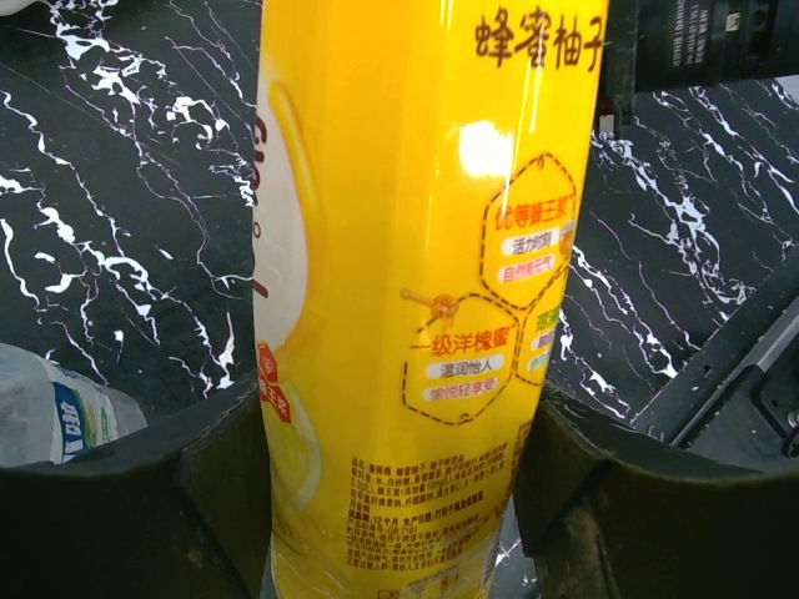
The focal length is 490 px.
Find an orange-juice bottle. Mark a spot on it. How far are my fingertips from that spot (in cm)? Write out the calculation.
Where the fingertips would meet: pixel (395, 367), depth ≈ 14.9 cm
Orange-juice bottle: pixel (425, 287), depth ≈ 7.1 cm
Forward = object depth − fingertip depth = 7.1 − 14.9 = -7.8 cm
Right of the fingertips ≈ 0.5 cm
Down from the fingertips ≈ -2.2 cm
Total distance = √(forward² + right² + down²) = √((-7.8)² + 0.5² + (-2.2)²) = 8.1 cm
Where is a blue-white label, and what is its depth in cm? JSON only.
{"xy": [71, 422], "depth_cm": 16.1}
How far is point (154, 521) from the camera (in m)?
0.066
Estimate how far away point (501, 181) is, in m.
0.068
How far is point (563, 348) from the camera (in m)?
0.374
